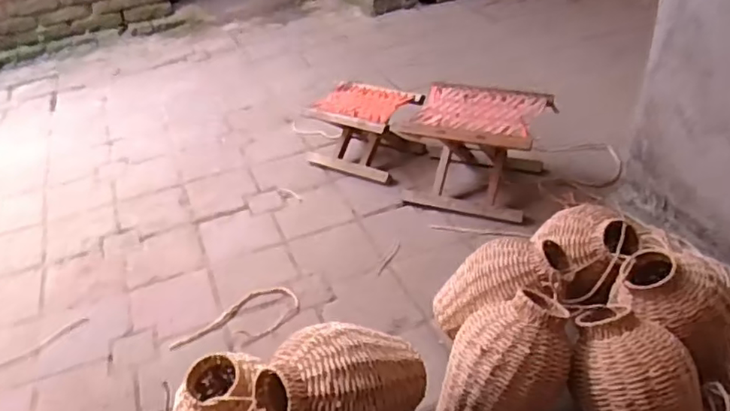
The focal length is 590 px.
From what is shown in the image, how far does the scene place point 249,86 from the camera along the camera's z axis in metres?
2.413

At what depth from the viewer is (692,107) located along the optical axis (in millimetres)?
1332

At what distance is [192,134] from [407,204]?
2.963 feet

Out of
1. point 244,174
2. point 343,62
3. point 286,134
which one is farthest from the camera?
point 343,62

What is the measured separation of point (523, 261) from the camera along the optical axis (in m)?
1.054

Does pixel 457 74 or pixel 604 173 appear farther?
pixel 457 74

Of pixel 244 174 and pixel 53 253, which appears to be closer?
pixel 53 253

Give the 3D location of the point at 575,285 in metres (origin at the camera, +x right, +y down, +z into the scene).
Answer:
(0.388, 0.150, 1.117)

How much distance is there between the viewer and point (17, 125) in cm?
232.3

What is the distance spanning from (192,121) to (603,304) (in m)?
1.640

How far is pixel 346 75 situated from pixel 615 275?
1550 millimetres

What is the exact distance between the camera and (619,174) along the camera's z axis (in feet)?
5.414

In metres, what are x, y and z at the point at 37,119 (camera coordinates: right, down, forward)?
(-1.324, -0.347, 2.364)

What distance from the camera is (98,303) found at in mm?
1415

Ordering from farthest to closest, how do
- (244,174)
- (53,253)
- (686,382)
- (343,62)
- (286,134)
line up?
(343,62) → (286,134) → (244,174) → (53,253) → (686,382)

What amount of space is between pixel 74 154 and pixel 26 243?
1.703ft

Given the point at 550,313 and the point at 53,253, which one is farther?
the point at 53,253

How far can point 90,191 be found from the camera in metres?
1.828

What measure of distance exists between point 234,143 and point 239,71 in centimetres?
59.0

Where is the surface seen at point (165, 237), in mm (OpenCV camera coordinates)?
(-551, 88, 1601)

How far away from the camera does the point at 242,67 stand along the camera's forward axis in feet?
8.380

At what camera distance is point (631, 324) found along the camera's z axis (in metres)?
0.917

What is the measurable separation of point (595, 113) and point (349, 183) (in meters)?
0.887
